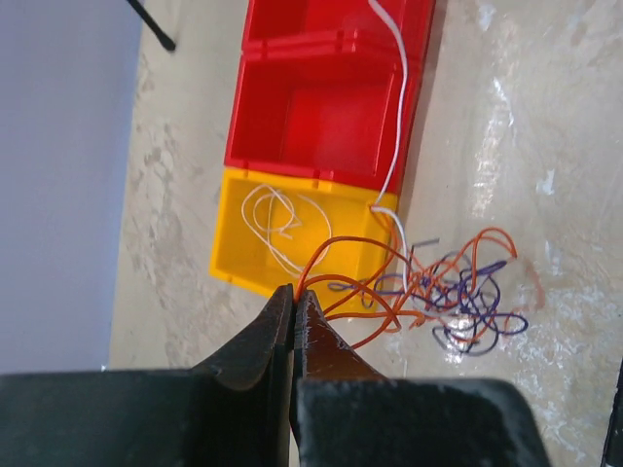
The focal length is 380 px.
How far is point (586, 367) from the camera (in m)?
0.291
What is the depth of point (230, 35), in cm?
51.6
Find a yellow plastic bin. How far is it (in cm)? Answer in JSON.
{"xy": [243, 260], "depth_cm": 43.0}
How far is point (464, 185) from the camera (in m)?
0.344
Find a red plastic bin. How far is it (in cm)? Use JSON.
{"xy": [316, 107], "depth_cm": 43.2}
